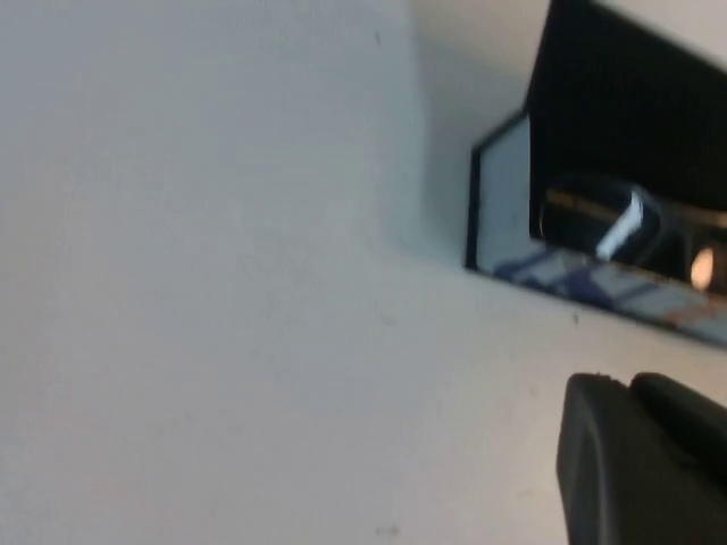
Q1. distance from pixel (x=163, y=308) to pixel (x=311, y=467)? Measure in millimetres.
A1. 73

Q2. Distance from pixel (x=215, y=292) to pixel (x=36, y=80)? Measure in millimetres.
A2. 98

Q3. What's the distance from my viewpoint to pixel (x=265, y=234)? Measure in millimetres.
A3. 256

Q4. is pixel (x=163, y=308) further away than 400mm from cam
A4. Nope

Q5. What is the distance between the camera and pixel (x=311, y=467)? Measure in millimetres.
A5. 231

